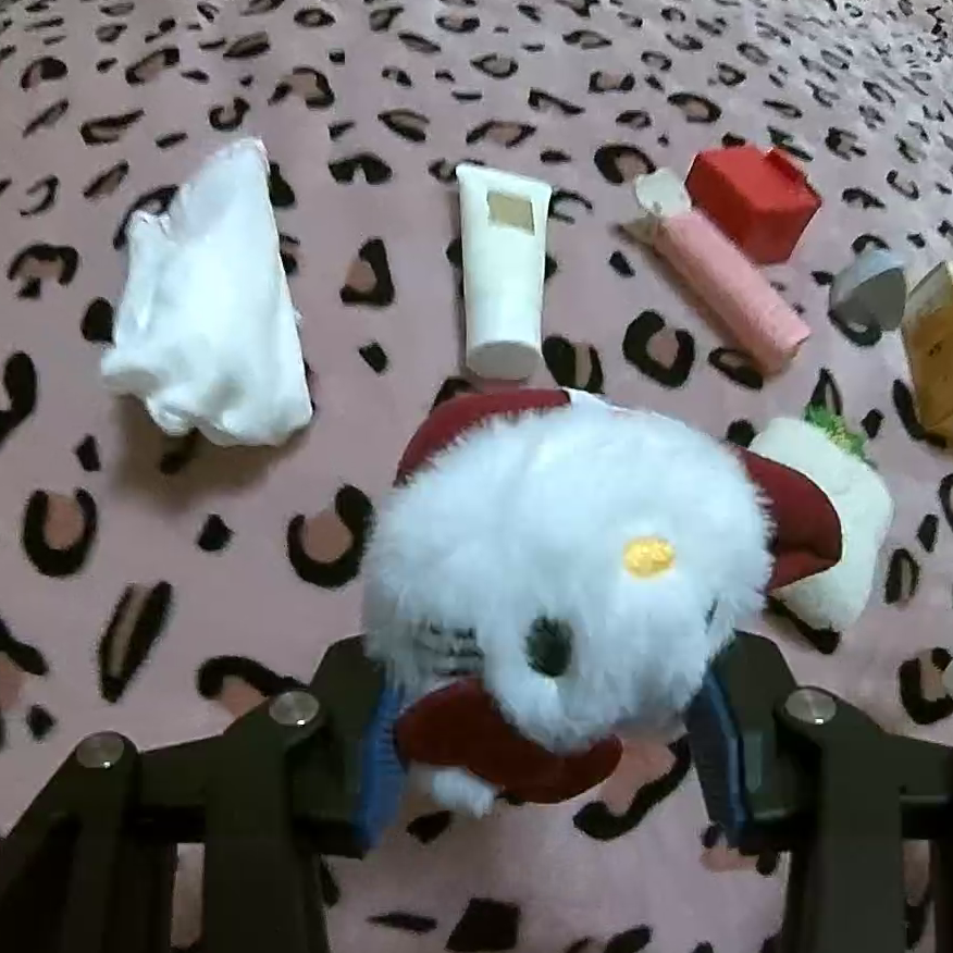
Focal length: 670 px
So that the arms' paths don't cross, which object should the left-hand arm in the image handle, the white tube @ 504,273 or the pink tube @ 730,284?
The white tube
If you numbered the white plush toy and the pink tube @ 730,284 from left to right, which would get number 1: the pink tube @ 730,284 or the white plush toy?
The white plush toy
Once the photo is flipped left to right, which side of the frame holds the red box @ 754,202, left or right?
Left
If I poke the white cloth @ 213,322 on its left side, will it slide toward the centre of the photo?
Yes
If you convert top-origin pixel y to y-up coordinates using y' = height - y, which has the larger y', the pink tube @ 730,284 or the white plush toy?
The pink tube
Sorting by position in the frame with the highest in the image listed first, which of the white tube @ 504,273 or the white plush toy comes first?
The white tube
